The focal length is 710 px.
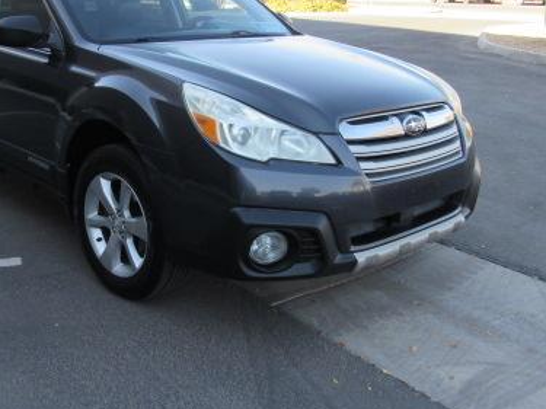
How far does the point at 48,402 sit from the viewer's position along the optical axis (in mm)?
2833

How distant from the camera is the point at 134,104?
330 cm

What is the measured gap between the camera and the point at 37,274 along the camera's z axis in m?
3.95

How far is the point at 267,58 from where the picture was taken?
3692 mm

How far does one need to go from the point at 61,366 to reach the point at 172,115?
1197mm

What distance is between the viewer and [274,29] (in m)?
4.68

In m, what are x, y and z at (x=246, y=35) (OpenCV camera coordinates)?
(-0.16, -1.05, 4.37)

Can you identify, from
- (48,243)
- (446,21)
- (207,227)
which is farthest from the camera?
(446,21)

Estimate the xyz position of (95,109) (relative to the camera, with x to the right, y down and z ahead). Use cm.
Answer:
(-89, -47, 349)

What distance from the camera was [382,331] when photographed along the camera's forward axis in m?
3.48

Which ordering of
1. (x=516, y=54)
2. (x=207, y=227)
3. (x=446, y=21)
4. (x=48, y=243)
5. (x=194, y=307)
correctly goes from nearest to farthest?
(x=207, y=227) → (x=194, y=307) → (x=48, y=243) → (x=516, y=54) → (x=446, y=21)

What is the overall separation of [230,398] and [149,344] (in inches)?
21.6

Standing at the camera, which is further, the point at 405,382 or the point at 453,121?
the point at 453,121

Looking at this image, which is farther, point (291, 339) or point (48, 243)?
point (48, 243)

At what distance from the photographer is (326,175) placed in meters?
3.04

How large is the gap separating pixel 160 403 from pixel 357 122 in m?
1.46

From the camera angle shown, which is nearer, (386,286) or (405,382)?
(405,382)

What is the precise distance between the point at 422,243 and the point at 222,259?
998mm

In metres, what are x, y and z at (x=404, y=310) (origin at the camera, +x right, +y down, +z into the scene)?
(0.66, 0.53, 3.68)

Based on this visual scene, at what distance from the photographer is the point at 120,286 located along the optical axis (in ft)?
11.9

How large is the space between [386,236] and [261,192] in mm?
706

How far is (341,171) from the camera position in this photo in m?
3.07

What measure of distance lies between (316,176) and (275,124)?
0.29 meters
